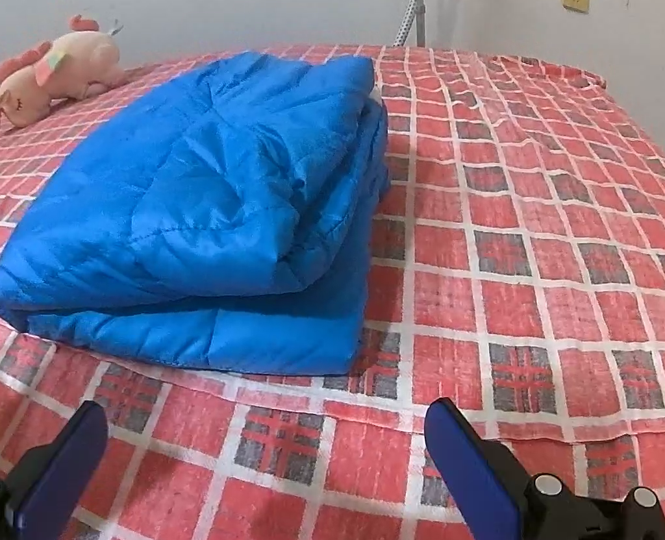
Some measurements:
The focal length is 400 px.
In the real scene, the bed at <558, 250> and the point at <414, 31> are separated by 0.826 m, point to point.
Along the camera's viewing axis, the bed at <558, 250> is 0.275 m out.
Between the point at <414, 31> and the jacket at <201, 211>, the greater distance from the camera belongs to the point at <414, 31>.
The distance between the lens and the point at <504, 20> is 0.897 m.
